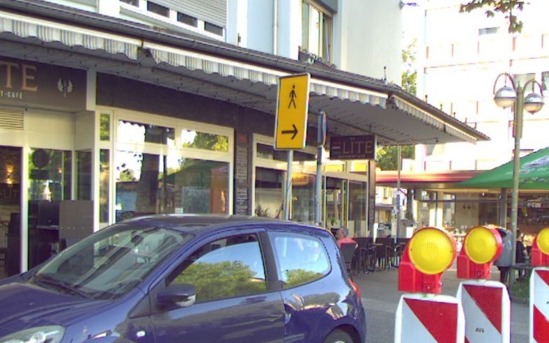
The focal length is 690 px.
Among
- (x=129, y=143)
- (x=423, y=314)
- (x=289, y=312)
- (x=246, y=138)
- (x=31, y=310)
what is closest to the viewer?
(x=31, y=310)

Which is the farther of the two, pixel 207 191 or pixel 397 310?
pixel 207 191

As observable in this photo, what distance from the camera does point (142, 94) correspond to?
38.1 feet

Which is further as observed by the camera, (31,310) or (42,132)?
(42,132)

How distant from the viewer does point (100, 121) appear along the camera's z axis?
36.0ft

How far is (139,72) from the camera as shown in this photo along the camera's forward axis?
11310 mm

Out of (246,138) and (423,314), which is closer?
(423,314)

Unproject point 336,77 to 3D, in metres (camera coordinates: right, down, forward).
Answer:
(1.02, -1.49, 11.76)

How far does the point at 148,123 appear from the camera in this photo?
40.3 ft

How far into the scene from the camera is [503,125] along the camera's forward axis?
34.1 m

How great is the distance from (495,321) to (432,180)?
967 inches

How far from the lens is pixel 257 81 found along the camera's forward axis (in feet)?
40.1

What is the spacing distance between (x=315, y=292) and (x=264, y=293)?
1.96ft

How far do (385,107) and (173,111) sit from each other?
5200 mm

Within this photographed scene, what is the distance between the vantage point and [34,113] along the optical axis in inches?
427

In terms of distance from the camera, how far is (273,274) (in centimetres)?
537

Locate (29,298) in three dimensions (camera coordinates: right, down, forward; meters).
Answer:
(-1.62, 0.81, 4.42)

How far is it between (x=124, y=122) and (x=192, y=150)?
1.45 meters

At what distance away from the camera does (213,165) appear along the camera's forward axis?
545 inches

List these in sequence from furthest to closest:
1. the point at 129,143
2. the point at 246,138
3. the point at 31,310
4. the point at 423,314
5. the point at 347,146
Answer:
the point at 347,146 → the point at 246,138 → the point at 129,143 → the point at 423,314 → the point at 31,310

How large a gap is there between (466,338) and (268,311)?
13.8 ft

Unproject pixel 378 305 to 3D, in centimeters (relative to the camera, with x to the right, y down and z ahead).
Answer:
(164, 205, 1100)

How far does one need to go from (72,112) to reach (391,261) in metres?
13.5
